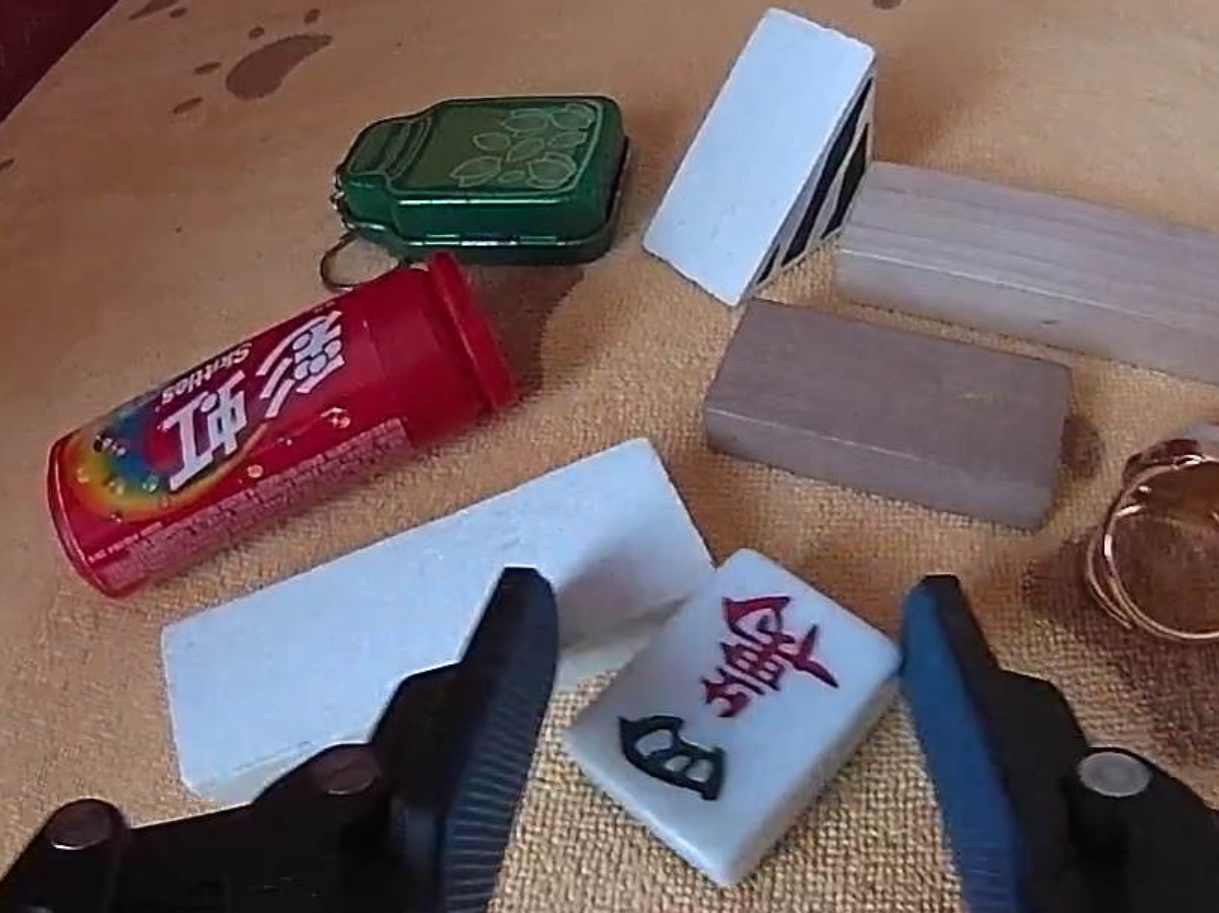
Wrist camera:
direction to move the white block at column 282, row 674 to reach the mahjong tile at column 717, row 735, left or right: right
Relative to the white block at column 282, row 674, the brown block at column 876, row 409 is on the right in the image.
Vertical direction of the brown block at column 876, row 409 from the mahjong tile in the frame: up
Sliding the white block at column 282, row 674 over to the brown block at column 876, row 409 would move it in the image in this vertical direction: up.
